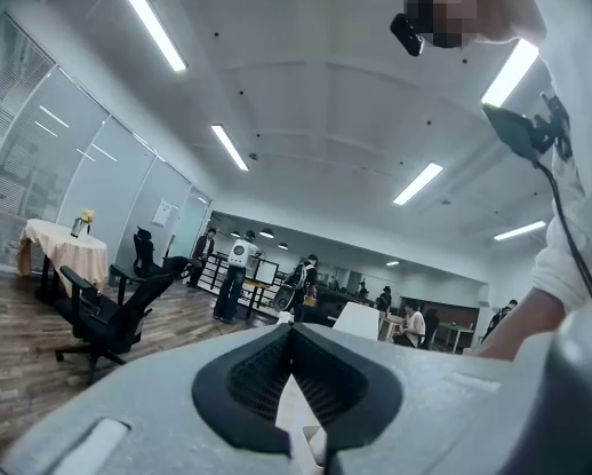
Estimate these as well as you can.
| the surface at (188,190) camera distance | 3390 millimetres |
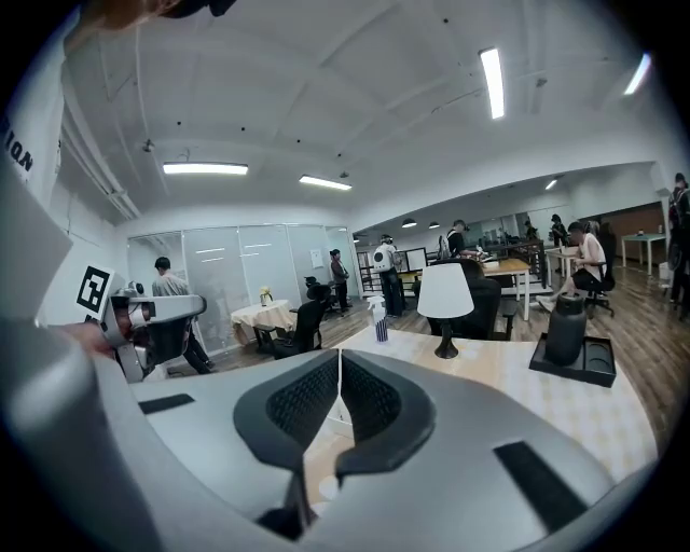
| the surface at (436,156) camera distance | 2811 millimetres |
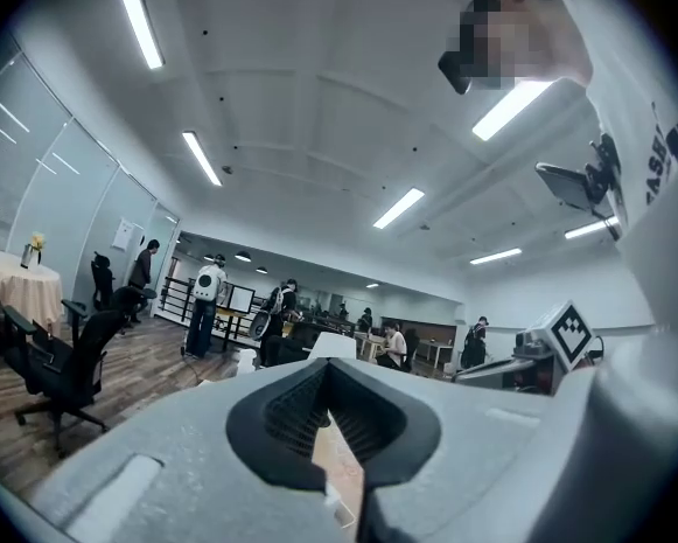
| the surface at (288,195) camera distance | 3985 millimetres |
